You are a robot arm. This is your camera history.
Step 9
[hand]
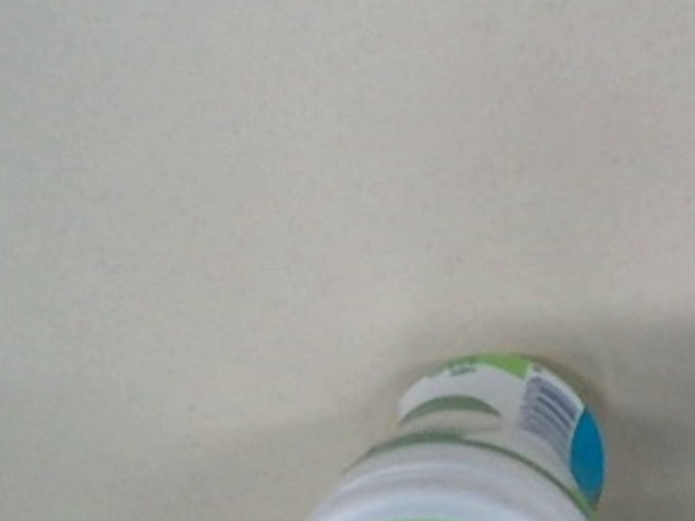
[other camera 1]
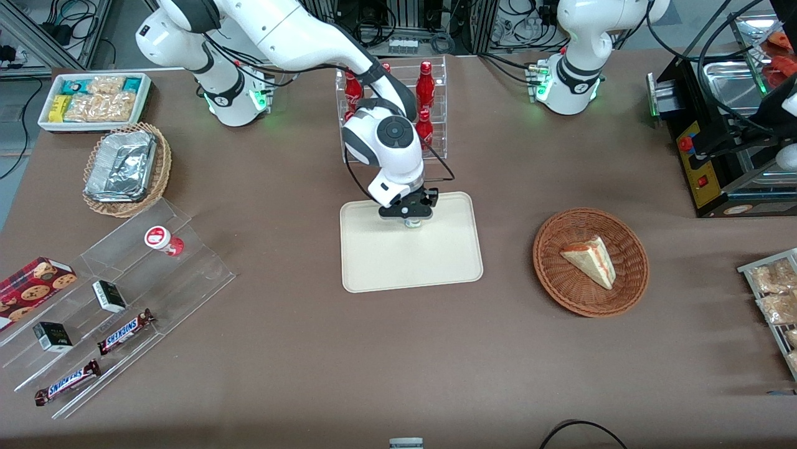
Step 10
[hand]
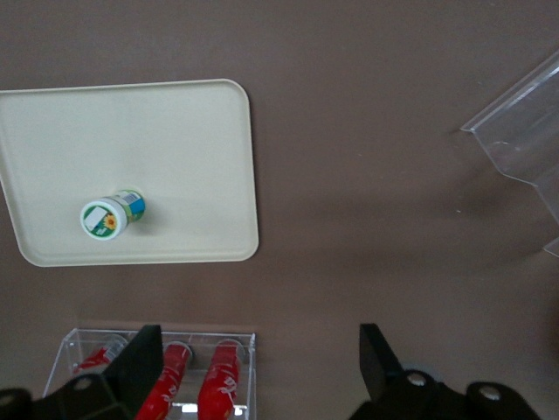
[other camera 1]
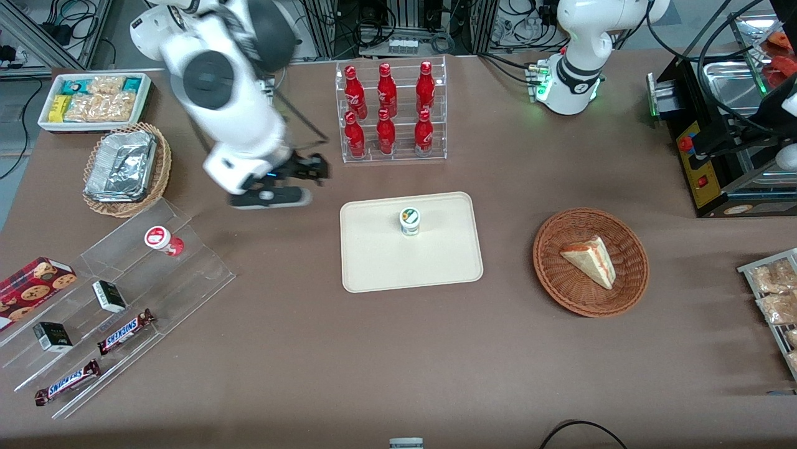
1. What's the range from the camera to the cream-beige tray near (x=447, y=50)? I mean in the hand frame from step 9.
0.216 m
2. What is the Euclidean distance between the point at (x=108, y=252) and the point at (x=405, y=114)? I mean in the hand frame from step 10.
0.505 m
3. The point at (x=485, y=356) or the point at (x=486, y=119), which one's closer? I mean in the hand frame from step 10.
the point at (x=486, y=119)
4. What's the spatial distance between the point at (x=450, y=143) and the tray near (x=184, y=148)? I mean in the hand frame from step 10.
0.387 m
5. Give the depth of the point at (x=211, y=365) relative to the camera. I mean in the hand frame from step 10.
0.514 m
